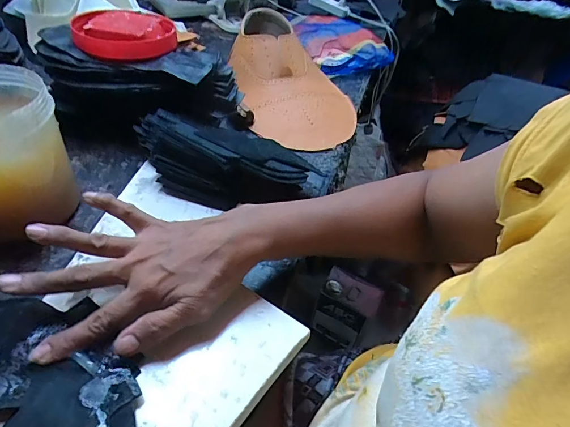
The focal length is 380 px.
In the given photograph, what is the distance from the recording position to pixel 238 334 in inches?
11.44

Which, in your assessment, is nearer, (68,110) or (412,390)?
(412,390)

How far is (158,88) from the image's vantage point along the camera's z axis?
1.466ft

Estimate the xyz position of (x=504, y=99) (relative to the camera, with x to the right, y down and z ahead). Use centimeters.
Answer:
(51.6, -26.7, 88.9)

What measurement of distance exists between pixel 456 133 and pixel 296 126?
56.8cm

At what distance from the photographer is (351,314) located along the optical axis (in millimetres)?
1000

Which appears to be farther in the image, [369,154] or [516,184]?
[369,154]

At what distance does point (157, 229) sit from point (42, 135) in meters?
0.138

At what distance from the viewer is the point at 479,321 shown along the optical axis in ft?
0.531

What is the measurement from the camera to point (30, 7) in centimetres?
62.4

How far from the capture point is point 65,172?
1.272ft

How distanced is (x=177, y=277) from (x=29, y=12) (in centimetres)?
62.0

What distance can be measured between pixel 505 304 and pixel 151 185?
0.354m

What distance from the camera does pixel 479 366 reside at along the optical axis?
0.150 meters

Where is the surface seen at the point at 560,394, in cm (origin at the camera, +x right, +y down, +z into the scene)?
(9.8, 6.4, 13.4)

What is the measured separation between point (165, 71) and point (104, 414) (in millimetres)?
350

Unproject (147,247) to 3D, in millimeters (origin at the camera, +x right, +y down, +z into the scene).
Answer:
(-108, 26, 297)

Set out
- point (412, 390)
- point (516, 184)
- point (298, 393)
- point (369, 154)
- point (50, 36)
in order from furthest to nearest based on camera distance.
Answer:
point (369, 154) → point (50, 36) → point (298, 393) → point (516, 184) → point (412, 390)

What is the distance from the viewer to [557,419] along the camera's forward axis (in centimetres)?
13.1

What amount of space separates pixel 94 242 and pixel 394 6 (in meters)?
1.119

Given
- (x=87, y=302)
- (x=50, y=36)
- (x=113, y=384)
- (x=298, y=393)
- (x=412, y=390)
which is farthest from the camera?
(x=50, y=36)

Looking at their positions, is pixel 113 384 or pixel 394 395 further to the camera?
pixel 113 384

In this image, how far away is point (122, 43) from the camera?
1.412 ft
